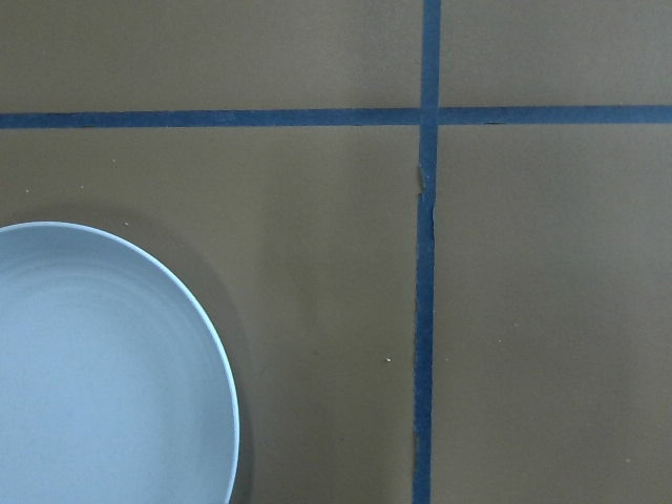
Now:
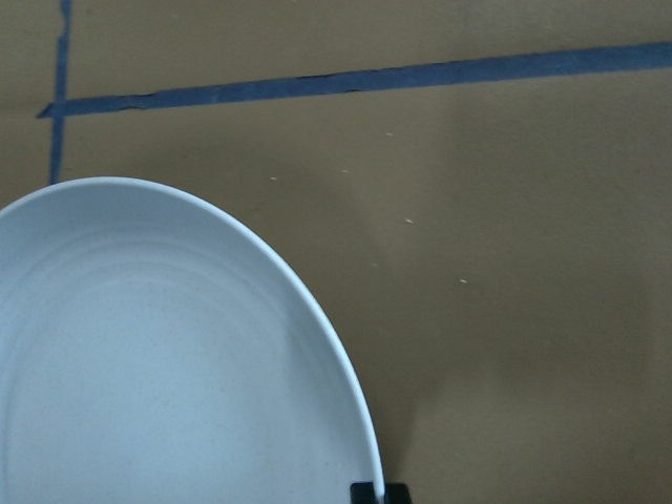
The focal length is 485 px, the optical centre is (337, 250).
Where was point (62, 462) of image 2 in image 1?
out of view
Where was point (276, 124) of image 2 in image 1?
out of view
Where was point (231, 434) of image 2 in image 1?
out of view
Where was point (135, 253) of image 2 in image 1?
out of view
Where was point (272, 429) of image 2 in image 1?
out of view
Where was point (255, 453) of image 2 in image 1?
out of view
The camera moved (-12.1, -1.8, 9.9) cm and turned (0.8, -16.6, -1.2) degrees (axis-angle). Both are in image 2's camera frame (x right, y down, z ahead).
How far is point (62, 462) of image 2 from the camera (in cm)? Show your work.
In image 1: out of view, so can't triangulate
Depth ~ 22.6 cm
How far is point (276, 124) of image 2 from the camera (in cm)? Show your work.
In image 1: out of view, so can't triangulate
Depth ~ 25.0 cm
